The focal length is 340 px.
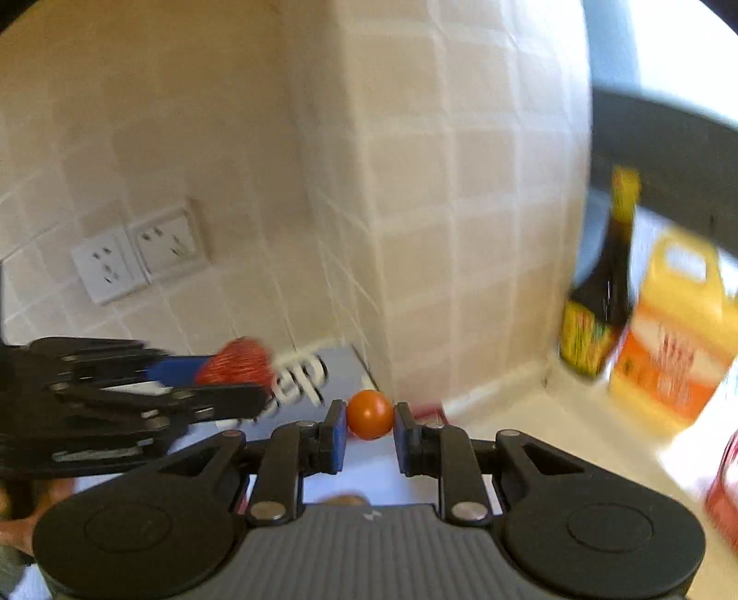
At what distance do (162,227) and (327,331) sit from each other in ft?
0.893

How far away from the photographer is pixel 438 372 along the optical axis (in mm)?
341

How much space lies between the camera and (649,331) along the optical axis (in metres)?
0.271

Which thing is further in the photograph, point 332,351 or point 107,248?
point 332,351

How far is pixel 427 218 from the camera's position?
24.6cm

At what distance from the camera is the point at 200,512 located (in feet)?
0.167

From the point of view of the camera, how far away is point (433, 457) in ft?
0.297

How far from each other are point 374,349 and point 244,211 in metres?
0.218

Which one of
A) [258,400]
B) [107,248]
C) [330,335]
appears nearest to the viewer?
[258,400]

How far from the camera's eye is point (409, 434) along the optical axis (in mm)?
96

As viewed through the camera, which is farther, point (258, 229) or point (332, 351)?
point (332, 351)

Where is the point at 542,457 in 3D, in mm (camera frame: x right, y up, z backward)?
(43, -33, -74)

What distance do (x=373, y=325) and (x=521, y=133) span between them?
0.700 ft

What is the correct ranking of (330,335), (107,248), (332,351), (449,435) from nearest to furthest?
(449,435), (107,248), (332,351), (330,335)

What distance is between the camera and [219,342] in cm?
43.9

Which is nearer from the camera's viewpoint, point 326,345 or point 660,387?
point 660,387

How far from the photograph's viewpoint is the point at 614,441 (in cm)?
33.0

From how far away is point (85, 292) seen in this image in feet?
1.050

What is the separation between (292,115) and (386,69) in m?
0.191

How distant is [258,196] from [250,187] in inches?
0.58

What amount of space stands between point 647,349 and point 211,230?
1.662ft

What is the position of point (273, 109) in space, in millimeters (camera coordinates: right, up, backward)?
(-107, 237, -317)

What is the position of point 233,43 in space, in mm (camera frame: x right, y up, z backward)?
(-148, 304, -258)
